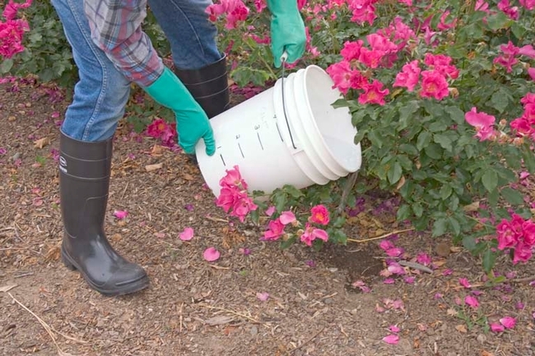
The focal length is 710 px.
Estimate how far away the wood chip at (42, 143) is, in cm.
286.5
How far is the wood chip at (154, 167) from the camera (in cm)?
272.9
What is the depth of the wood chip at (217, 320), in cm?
205.3
